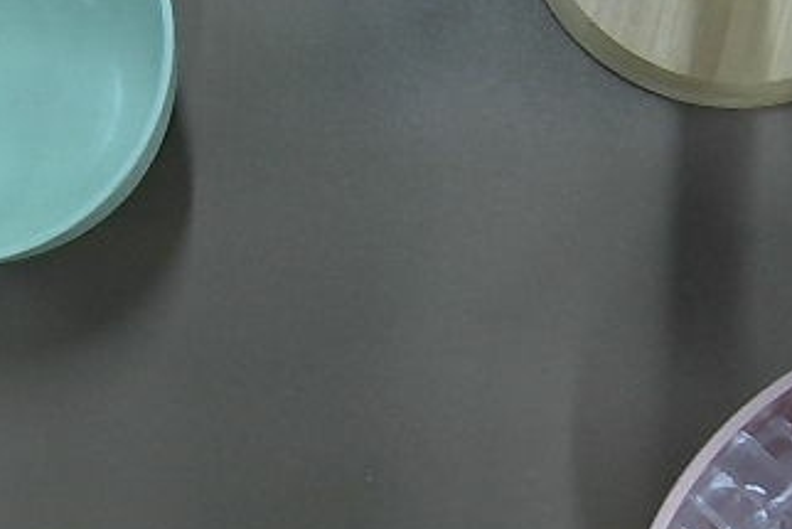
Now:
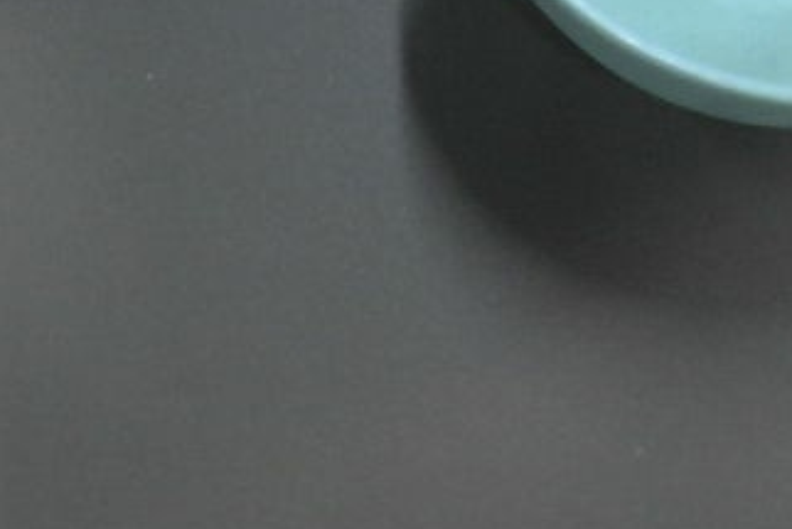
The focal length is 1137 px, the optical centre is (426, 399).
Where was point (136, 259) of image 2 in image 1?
out of view
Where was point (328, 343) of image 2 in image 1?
out of view
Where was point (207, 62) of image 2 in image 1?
out of view
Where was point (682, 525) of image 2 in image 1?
out of view
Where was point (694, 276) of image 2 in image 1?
out of view
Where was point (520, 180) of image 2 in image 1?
out of view
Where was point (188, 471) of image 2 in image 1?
out of view
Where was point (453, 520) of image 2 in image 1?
out of view
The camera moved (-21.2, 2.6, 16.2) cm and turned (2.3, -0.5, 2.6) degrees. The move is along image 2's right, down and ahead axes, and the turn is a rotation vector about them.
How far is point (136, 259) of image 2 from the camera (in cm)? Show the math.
In image 1: out of view, so can't triangulate
Depth ≈ 24.3 cm
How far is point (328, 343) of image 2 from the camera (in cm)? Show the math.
In image 1: out of view, so can't triangulate
Depth ≈ 23.9 cm
